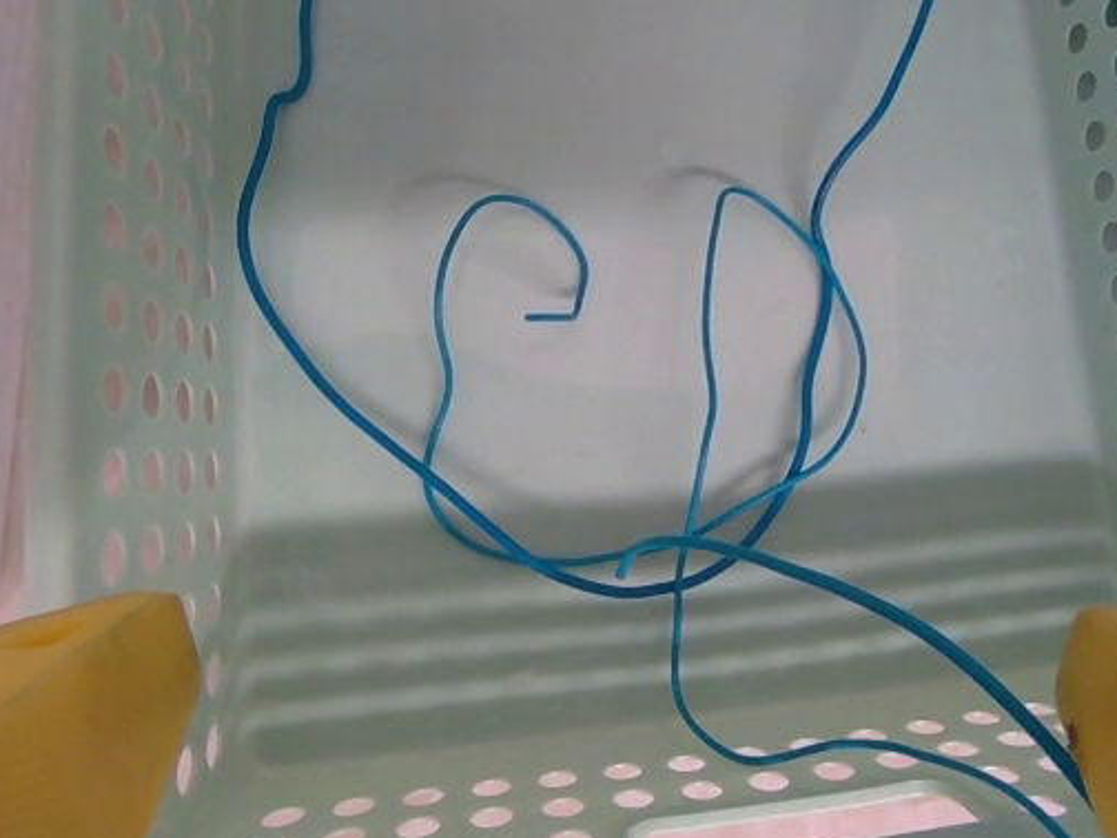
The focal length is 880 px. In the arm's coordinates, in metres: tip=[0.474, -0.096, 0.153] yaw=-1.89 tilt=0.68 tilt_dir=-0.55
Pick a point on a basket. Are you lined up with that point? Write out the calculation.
Basket: at (608, 3)
Going straight down, the gripper lands at: (531, 567)
Error right in the picture ~ 0.016 m
Error up in the picture ~ 0.155 m
Picture right, in the arm's axes = (cos(yaw), sin(yaw)) = (cos(-1.89), sin(-1.89)) = (-0.314, -0.949)
Picture up, in the arm's axes = (-sin(yaw), cos(yaw)) = (0.949, -0.314)
Move = error right * picture right + error up * picture up = 0.016 * (-0.314, -0.949) + 0.155 * (0.949, -0.314) = (0.142, -0.064) m
Target = tip + move = (0.474, -0.096) + (0.142, -0.064) = (0.616, -0.160) m
Distance to move = sqrt(0.142**2 + (-0.064)**2) = 0.156 m
Lined up (within 0.02 m)? 0.156 >= 0.02, so no
